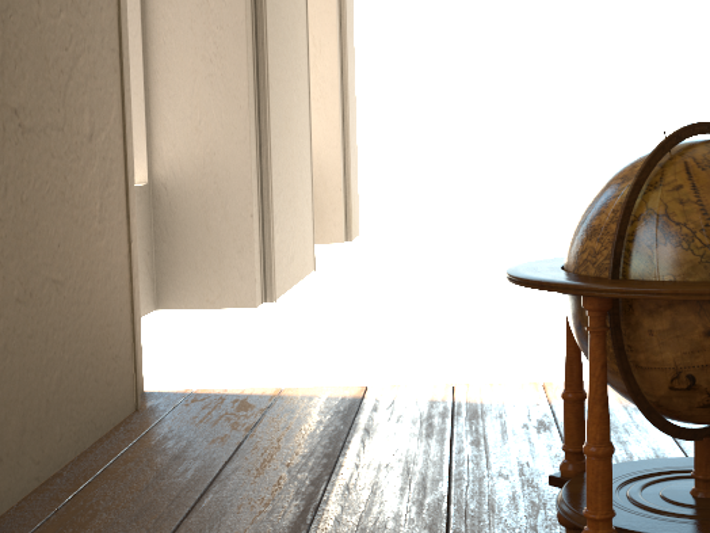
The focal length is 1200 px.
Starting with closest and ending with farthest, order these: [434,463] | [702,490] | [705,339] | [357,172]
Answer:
1. [705,339]
2. [702,490]
3. [434,463]
4. [357,172]

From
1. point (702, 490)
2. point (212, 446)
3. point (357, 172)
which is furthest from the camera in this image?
point (357, 172)

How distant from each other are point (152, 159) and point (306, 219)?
321cm

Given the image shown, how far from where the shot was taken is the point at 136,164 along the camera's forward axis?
1092cm

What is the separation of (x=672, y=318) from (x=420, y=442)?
248 cm

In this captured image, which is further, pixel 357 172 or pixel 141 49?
pixel 357 172

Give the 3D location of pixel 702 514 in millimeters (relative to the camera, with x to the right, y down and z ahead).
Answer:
(1061, 760, 3592)

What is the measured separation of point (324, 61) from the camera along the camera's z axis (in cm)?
1859

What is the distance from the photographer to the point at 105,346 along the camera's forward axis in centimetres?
617

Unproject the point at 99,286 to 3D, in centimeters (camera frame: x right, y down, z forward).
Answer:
(-125, 10, 610)

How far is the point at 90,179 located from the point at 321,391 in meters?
1.89

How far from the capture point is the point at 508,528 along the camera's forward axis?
14.2ft

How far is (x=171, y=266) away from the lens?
36.3 ft

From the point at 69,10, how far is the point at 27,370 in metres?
1.73

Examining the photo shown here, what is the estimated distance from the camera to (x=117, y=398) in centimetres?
636

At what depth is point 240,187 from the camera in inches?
431

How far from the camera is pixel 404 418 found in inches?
245

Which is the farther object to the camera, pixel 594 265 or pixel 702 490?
pixel 702 490

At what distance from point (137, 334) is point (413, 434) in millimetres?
1795

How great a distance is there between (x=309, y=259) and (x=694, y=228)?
1083 centimetres

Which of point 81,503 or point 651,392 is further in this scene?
point 81,503

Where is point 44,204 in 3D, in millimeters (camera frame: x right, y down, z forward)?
(-1329, -269, 5343)

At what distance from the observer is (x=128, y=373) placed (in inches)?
259
